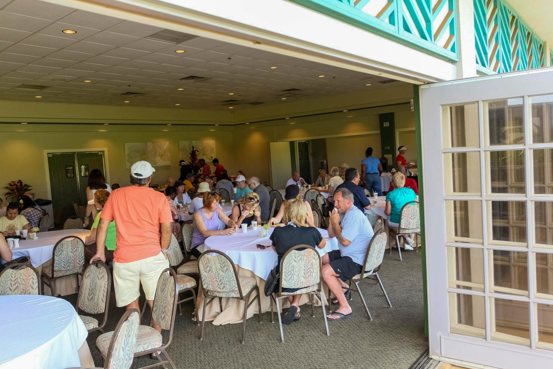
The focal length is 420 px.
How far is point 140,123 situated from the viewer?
44.9ft

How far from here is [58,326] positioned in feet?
8.32

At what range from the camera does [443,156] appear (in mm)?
3322

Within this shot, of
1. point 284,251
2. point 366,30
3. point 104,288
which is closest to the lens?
point 366,30

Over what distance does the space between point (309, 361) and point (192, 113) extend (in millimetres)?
12569

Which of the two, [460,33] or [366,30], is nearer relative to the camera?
[366,30]

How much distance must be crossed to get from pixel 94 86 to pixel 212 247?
6.51 metres

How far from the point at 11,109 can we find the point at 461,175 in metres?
11.3

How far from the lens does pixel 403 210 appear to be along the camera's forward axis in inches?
247

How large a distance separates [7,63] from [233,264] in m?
5.86

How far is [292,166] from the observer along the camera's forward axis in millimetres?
15289

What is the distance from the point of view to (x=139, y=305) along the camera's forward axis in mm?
5121

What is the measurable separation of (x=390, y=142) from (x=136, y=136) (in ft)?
27.0

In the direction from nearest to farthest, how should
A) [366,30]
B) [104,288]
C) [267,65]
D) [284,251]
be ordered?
[366,30]
[104,288]
[284,251]
[267,65]

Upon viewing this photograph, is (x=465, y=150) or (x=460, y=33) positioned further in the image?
(x=460, y=33)

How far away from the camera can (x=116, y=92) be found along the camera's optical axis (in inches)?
408

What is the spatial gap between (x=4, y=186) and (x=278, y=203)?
24.1 feet

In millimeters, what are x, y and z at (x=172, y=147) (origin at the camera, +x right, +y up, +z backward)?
(-3719, 1319, -14906)

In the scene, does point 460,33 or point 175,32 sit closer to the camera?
point 460,33

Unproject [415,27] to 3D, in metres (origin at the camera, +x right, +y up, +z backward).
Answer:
(1.13, 1.27, -3.39)

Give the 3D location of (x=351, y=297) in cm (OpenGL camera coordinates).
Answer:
(89, -134, -495)

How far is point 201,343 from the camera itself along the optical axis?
3.98m

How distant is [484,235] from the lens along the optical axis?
317 centimetres
